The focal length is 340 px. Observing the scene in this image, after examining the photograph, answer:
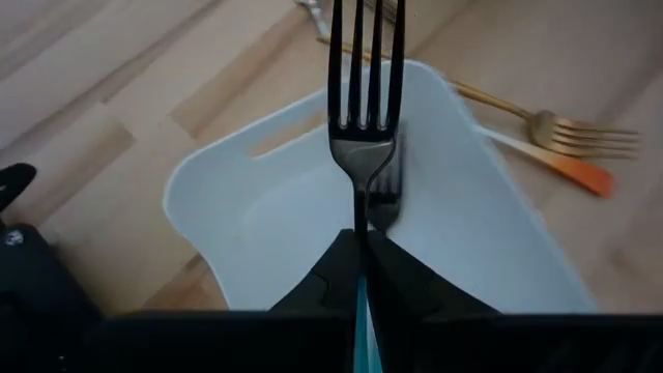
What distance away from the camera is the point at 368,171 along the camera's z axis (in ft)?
0.351

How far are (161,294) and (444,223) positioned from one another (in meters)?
0.193

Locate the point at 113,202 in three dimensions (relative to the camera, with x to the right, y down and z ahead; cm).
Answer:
(-15.2, 0.9, 22.9)

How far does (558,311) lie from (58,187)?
34.5cm

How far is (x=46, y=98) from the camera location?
0.806 feet

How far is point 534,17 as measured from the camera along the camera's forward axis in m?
0.261

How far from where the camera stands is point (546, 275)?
0.219m

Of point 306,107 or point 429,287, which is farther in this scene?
point 306,107

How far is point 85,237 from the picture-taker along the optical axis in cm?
22.4

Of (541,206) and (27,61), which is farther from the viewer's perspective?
(27,61)

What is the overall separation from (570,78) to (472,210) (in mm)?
130

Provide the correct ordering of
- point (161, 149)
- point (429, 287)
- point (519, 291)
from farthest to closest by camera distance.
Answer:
point (161, 149) > point (519, 291) > point (429, 287)

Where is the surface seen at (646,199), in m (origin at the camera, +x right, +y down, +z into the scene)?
(0.216, 0.007, 0.229)

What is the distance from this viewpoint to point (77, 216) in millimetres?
227

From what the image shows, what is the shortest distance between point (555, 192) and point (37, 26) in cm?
40.6

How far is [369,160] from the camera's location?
0.107 m

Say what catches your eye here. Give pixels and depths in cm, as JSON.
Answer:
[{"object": "gold fork", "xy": [539, 122], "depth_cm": 23.7}, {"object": "orange-handled fork", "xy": [560, 165], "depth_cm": 22.9}]

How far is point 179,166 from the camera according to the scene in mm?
234
